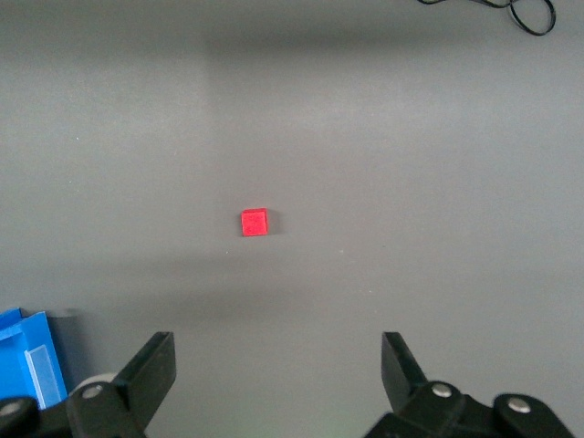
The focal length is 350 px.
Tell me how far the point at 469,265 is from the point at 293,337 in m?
0.32

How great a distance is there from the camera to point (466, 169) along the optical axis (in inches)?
22.07

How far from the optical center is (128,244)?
0.58 metres

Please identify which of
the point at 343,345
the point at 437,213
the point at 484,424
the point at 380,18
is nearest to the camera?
the point at 484,424

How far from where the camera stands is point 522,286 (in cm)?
59.9

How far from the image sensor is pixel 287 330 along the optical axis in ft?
2.00

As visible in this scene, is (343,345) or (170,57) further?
(343,345)

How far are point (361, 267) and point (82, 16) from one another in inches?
22.61

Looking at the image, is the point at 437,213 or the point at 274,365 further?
the point at 274,365

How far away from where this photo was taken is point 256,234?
557mm

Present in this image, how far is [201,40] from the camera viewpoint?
523 millimetres

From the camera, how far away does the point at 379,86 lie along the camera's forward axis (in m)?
0.54

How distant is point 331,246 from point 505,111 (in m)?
0.34

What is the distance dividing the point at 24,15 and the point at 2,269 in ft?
1.31

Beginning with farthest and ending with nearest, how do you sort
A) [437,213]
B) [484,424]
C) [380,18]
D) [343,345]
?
[343,345], [437,213], [380,18], [484,424]

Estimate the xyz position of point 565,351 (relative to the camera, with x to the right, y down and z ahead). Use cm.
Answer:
(48.2, 23.4, 62.2)

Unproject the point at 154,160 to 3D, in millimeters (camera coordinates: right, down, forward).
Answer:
(-220, -95, 555)

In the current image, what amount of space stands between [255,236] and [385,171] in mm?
235

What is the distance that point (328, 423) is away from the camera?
64.6 cm

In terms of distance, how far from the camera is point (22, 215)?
1.872 feet

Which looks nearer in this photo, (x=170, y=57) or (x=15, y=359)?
(x=170, y=57)

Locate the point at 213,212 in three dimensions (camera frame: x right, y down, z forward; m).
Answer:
(-0.131, -0.013, 0.571)

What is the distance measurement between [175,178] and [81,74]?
0.21 meters
